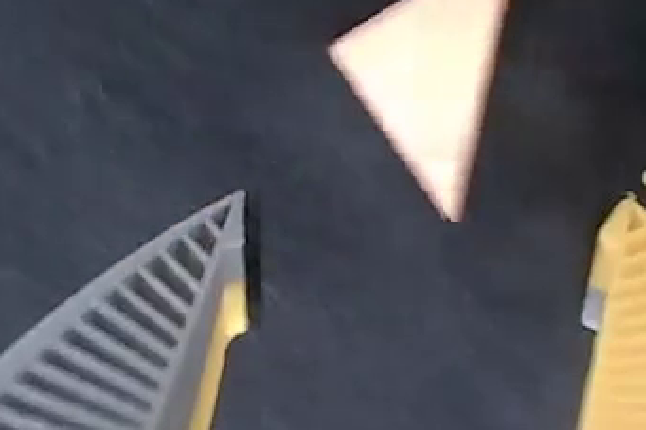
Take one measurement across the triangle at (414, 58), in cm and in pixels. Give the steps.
Real size ≈ 2.6 cm
Endpoints: (336, 41), (491, 75)
Size in the image = √((491 - 336)² + (75 - 41)²) = 159 px
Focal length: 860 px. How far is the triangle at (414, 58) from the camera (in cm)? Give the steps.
Depth = focal length · real size / size in the image = 860 · 2.6 / 159 = 14.1 cm
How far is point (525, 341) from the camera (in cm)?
15.3
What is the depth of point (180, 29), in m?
0.15
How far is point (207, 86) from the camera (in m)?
0.15
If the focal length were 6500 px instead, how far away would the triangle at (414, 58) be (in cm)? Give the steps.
Depth = focal length · real size / size in the image = 6500 · 2.6 / 159 = 106.3 cm
